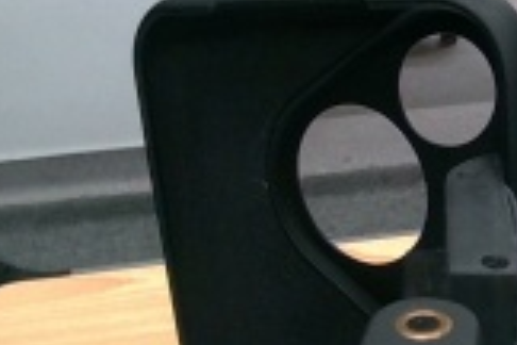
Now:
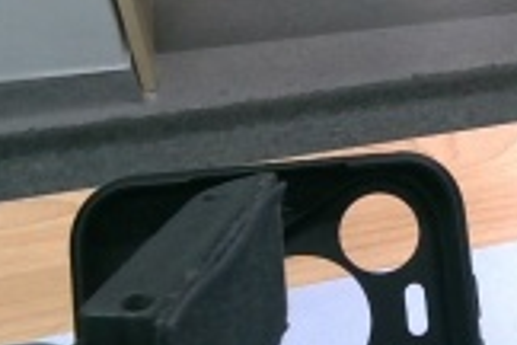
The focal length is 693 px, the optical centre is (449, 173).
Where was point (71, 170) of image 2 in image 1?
hidden
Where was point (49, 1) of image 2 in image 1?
hidden
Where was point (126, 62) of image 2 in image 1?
hidden
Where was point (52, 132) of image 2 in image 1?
hidden
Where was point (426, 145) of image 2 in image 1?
out of view
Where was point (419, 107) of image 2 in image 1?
out of view
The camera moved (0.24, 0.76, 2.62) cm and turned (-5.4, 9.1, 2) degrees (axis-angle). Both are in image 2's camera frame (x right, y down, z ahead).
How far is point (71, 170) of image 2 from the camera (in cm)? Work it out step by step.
Match in image 1: hidden, so can't triangulate
Depth by eye ≈ 122.0 cm
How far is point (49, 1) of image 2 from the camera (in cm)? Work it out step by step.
Match in image 1: hidden, so can't triangulate
Depth by eye ≈ 117.3 cm
